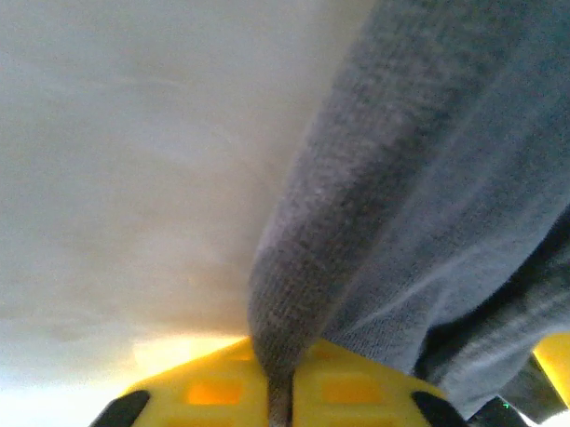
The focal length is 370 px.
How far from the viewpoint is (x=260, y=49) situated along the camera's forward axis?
0.185ft

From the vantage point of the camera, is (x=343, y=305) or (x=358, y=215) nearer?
(x=358, y=215)

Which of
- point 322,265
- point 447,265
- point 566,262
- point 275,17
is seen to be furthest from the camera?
point 566,262

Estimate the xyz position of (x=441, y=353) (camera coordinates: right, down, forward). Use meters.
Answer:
(0.060, 0.053, 0.139)

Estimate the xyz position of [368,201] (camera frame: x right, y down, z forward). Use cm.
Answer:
(1.6, -0.2, 7.1)

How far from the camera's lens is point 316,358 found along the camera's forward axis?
7.6cm

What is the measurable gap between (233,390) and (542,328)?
112 mm

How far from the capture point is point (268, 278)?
0.079 metres

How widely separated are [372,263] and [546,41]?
57mm

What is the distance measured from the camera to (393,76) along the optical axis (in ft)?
0.206

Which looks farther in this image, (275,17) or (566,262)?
(566,262)

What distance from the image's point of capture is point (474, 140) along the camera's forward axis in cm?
8.2

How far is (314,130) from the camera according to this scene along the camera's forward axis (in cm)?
6.9

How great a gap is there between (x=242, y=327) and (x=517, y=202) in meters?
0.080

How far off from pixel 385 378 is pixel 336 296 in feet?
0.062

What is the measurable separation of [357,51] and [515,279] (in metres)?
0.106

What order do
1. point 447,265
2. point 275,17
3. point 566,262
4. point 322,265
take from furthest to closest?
point 566,262, point 447,265, point 322,265, point 275,17

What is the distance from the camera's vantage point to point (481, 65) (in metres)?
0.065

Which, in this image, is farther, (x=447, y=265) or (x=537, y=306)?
(x=537, y=306)

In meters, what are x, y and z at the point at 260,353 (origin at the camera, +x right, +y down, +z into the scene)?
(-0.005, 0.030, 0.077)

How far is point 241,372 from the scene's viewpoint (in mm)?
71

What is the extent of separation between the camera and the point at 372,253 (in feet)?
0.265
